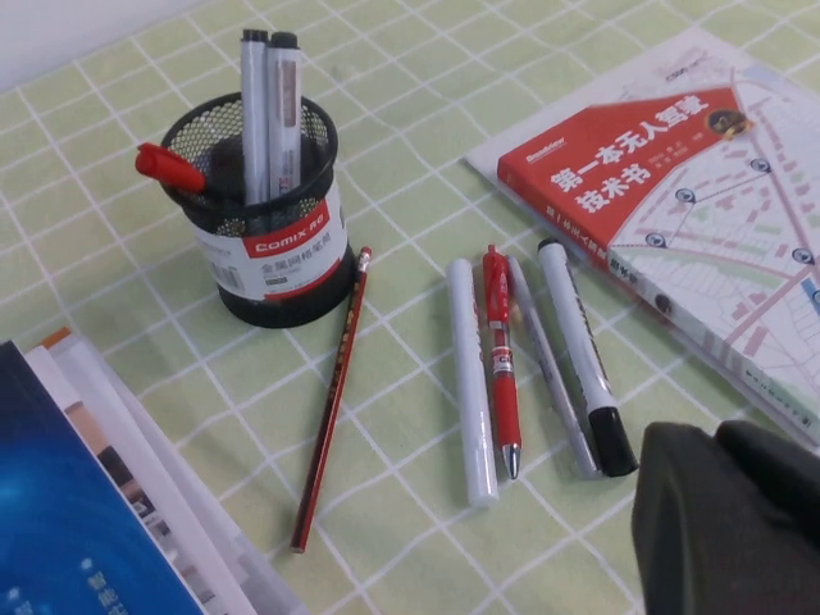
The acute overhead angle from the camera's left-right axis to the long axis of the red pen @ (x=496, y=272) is 90 degrees.
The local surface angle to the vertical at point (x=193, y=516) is 51 degrees.
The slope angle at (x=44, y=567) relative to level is 2 degrees.
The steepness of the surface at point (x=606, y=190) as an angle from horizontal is 1 degree.
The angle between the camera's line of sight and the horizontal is 53 degrees.
